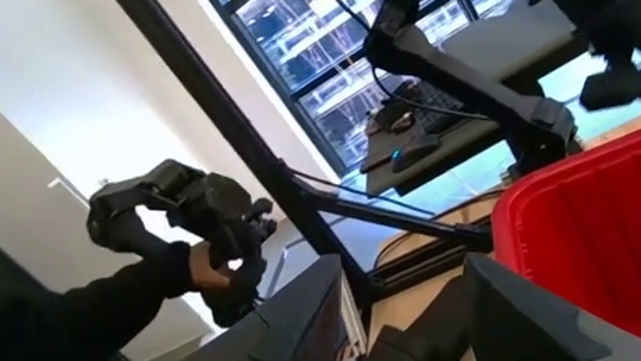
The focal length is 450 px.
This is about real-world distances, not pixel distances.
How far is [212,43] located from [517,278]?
3.721 m

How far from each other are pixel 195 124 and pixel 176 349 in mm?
1661

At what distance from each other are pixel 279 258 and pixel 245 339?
359.2cm

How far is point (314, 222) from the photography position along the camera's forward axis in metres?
0.720

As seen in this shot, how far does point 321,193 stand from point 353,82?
3.104 metres

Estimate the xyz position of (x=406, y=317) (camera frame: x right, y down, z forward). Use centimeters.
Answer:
(13.5, 21.5, 69.4)

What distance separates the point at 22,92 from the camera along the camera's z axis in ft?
9.138

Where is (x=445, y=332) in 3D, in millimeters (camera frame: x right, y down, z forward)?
(163, 198, 570)

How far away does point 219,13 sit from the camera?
359.7cm

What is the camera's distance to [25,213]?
2.882 metres

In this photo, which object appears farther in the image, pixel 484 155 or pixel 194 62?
pixel 484 155

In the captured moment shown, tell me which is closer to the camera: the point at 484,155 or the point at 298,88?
the point at 484,155

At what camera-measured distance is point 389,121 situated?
1.282 meters

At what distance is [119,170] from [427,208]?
8.765 ft

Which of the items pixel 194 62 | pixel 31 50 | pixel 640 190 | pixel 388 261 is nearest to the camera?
pixel 640 190

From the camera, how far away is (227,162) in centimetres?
369.5

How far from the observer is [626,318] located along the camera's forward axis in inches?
16.24

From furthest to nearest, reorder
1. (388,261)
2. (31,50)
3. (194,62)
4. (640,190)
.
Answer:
(31,50), (388,261), (194,62), (640,190)

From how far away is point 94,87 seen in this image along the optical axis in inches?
124.79

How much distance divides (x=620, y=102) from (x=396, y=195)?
55.5 centimetres

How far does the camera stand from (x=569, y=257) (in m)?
0.390

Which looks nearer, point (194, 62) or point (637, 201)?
point (637, 201)

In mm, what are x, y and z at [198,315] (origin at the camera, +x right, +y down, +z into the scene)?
(-846, 950, 3222)
